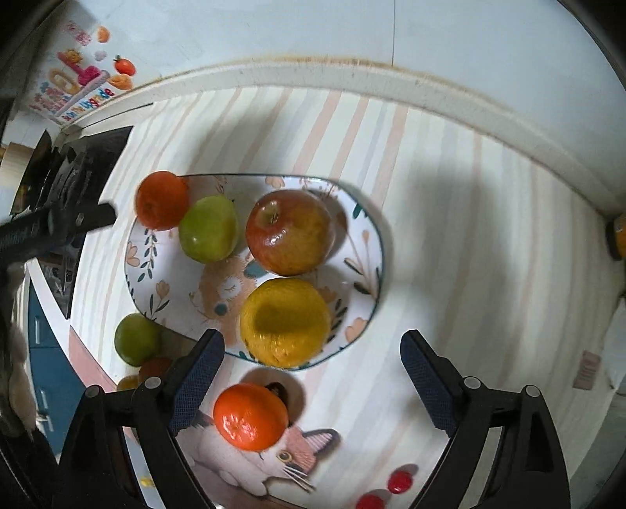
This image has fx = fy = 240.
Q: What's the actual width across the yellow lemon near [285, 317]?
A: approximately 5.9 cm
Q: depth of the green apple near [207, 230]
A: approximately 17.6 cm
Q: What is the distance between the yellow lemon near [285, 317] and the green apple near [207, 230], measured point to point?
A: approximately 9.4 cm
